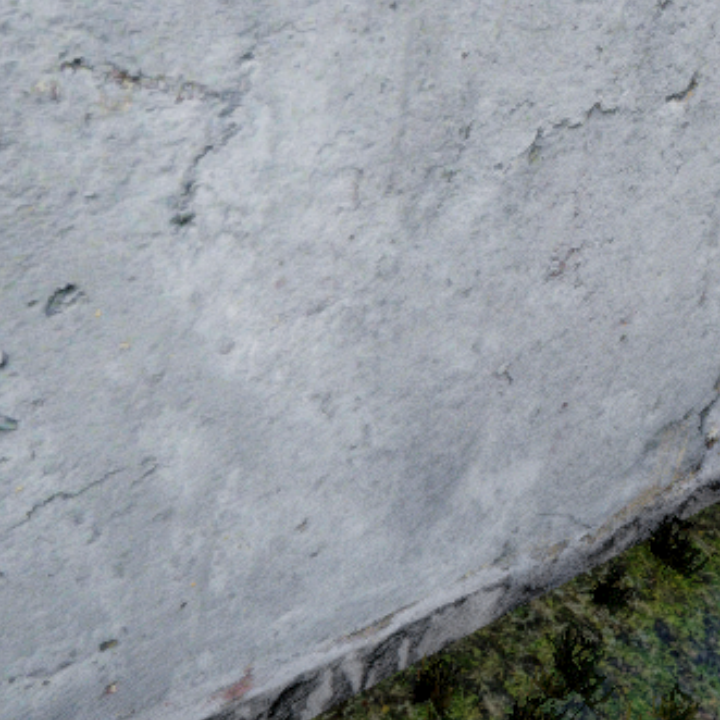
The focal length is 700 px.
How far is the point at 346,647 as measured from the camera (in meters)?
4.16

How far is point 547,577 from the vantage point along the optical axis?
202 inches

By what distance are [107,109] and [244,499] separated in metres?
1.75

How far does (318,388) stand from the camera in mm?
2893

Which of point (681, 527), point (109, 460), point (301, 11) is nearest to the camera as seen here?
point (301, 11)

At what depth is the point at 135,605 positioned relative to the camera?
9.99 feet

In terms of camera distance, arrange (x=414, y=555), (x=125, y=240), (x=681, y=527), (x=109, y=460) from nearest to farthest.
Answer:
(x=125, y=240) < (x=109, y=460) < (x=414, y=555) < (x=681, y=527)

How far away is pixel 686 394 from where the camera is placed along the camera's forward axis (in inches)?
188

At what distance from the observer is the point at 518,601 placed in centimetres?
508

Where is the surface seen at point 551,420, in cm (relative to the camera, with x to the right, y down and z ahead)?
(107, 31, 402)

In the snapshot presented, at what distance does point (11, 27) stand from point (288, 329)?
1375 mm

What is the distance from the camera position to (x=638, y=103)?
116 inches

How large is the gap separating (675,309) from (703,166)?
3.06 ft

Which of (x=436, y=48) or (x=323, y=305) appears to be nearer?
(x=436, y=48)

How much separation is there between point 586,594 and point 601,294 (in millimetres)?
2605

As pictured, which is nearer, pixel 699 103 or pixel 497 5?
pixel 497 5

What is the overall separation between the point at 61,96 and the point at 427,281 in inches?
62.9

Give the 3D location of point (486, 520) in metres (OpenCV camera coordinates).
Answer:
(0.73, 0.89, 4.23)

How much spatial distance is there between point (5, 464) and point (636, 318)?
10.4 feet

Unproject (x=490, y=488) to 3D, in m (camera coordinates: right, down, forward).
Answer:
(0.73, 0.68, 4.06)

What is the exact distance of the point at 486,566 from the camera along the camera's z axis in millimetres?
4540

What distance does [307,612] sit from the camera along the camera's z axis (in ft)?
12.3

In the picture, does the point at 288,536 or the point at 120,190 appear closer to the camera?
the point at 120,190
